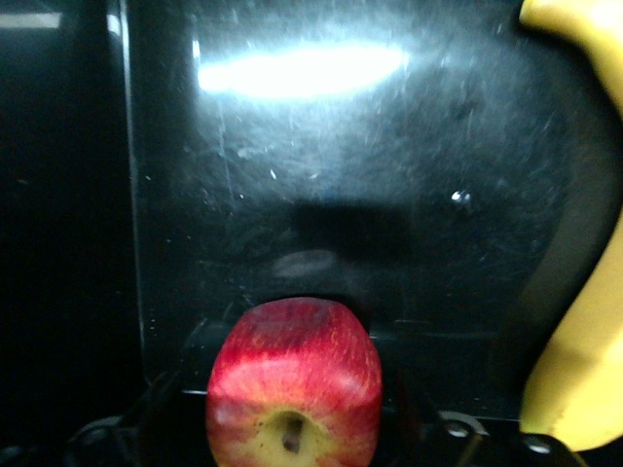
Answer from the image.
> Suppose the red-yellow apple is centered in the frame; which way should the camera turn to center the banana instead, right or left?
Right
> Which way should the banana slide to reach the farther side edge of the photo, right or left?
Left
